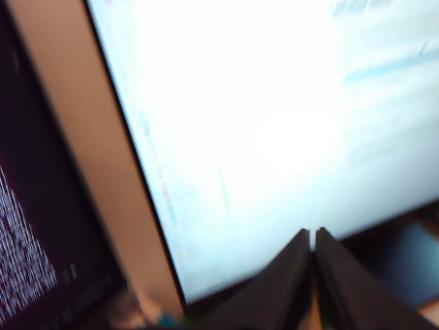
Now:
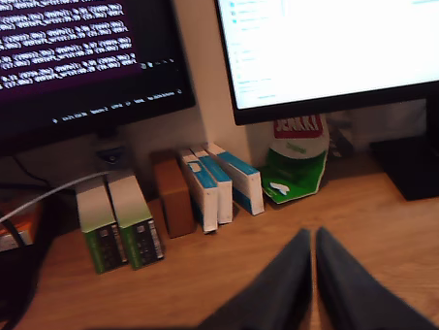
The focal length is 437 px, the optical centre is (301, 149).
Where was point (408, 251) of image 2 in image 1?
out of view
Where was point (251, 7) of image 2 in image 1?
[192, 204]
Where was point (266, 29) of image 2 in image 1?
[211, 220]
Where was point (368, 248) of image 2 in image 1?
out of view
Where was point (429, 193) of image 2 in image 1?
hidden
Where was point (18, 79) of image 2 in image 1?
out of view
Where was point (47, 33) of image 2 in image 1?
out of view
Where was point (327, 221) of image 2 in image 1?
out of view
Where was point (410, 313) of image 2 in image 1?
on the gripper
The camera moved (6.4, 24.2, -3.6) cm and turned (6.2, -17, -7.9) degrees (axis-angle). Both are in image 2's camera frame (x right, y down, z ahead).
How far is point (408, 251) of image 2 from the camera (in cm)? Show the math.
Match in image 1: out of view, so can't triangulate
Depth ≈ 41.3 cm
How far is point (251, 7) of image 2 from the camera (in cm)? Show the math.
Match in image 1: (192, 204)
Lens distortion: small
With the camera's turn undone = (192, 204) rotated by (-6.2, 17, 7.9) degrees = (313, 244)
Shift in y = 244 - 7 = 237 px
Pixels from centre = 244 - 149 = 95 px
Depth = (focal length * move down - pixels from centre * move ahead) / shift = (437 * 24.2 - 95 * (-3.6)) / 237 = (10575.4 - (-342)) / 237 = 10917.4 / 237 = 46.1 cm
